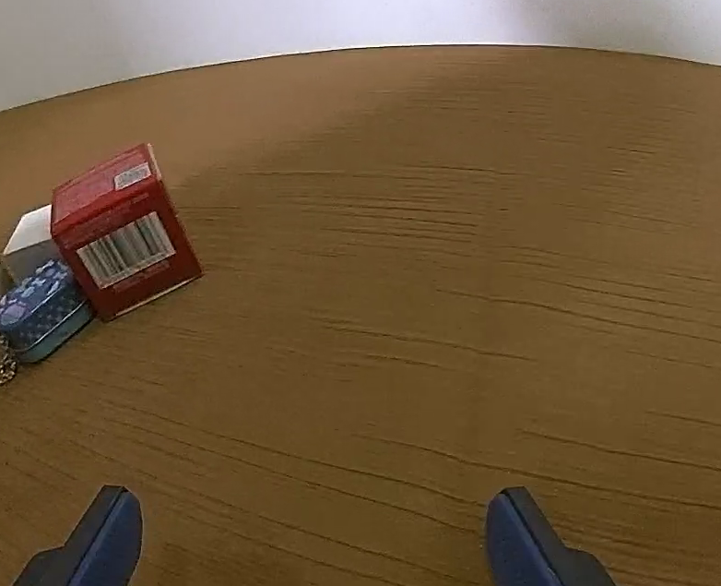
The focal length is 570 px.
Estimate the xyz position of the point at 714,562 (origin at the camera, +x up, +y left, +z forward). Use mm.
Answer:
(-55, -77, 94)

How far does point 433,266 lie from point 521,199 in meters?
0.046

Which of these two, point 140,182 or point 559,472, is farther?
point 140,182

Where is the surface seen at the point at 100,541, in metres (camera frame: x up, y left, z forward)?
(-0.043, 0.045, 0.085)

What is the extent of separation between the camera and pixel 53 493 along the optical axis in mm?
144

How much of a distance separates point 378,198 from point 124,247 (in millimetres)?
97

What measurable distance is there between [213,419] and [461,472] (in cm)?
7.2

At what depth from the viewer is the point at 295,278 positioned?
0.193 m

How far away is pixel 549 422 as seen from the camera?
0.130 meters

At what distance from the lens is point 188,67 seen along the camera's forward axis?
0.465 metres

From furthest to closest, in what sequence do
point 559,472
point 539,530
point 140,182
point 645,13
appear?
point 645,13 > point 140,182 > point 559,472 > point 539,530

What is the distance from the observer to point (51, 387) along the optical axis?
181mm

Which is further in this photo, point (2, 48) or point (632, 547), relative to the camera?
point (2, 48)

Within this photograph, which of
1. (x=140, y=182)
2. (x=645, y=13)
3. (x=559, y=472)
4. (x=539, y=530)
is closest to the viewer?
(x=539, y=530)

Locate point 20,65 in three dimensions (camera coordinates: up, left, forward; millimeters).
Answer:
(260, 364, 506)

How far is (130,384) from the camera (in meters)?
0.173

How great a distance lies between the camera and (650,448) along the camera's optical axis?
118mm

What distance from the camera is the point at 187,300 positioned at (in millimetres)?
199

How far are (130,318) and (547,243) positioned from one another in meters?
0.151

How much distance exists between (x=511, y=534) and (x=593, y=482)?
34mm

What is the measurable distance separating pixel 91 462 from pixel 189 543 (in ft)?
0.156

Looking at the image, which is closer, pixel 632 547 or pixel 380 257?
pixel 632 547

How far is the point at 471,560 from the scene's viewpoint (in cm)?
11.0
